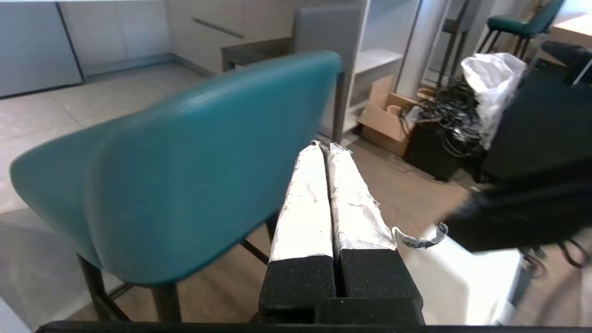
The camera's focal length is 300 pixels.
distance from the surface at (405, 194) to the surface at (376, 90) is roughly 0.7 metres
Of the two, the surface at (388, 191) and the surface at (77, 216), the one nearest the camera is the surface at (77, 216).
The distance between the lens and the surface at (405, 194) is 1.5 metres.
Comparing how far the surface at (376, 90) and the surface at (194, 118) are from the camera, the nearer is the surface at (194, 118).
The range offset of the surface at (52, 49) beyond the surface at (438, 114) is 0.3 metres.
